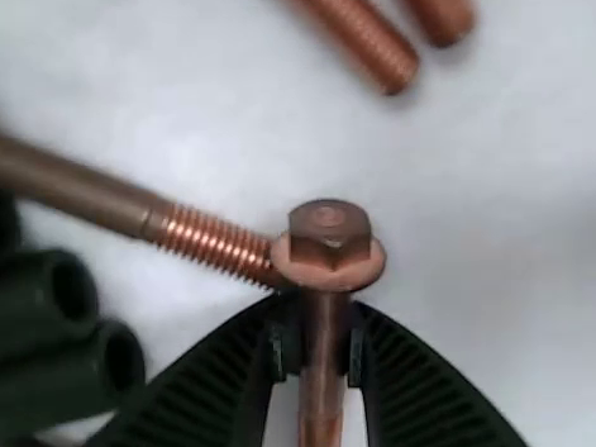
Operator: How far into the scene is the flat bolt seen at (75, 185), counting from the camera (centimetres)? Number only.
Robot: 11.6
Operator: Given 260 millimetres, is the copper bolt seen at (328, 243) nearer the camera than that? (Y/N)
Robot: Y
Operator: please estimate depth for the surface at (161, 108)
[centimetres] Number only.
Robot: 11.7
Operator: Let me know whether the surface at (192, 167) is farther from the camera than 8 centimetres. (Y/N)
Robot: Y
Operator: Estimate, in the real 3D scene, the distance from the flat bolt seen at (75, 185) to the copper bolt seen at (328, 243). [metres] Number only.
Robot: 0.051
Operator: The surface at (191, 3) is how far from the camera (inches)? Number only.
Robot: 4.3
